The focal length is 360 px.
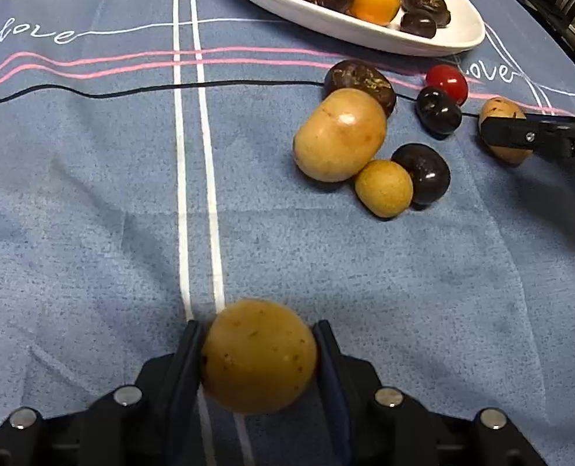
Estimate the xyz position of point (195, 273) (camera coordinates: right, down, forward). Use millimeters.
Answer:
(-36, 16, 136)

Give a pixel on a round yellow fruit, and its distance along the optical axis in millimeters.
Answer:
(258, 356), 95 millimeters

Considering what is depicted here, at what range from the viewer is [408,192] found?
0.515 feet

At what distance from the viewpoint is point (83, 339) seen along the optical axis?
0.370 feet

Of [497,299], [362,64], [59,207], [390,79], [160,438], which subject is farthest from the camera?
[390,79]

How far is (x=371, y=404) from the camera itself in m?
0.075

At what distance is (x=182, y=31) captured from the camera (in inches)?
8.10

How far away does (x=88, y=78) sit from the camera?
6.78 inches

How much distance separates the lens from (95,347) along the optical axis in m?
0.113

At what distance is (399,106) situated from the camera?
0.208 m

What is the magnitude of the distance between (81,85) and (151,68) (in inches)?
1.69

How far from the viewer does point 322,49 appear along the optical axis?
22.1cm

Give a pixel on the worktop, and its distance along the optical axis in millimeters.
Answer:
(23,194), 127 millimeters

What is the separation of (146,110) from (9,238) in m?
0.096

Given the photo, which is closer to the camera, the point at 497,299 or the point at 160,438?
the point at 160,438

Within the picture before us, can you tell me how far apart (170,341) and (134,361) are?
16 mm

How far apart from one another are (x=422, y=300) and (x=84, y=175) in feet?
0.541

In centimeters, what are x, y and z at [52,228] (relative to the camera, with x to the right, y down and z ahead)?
(-9.8, -0.2, 12.6)

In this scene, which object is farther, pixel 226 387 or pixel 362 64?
pixel 362 64
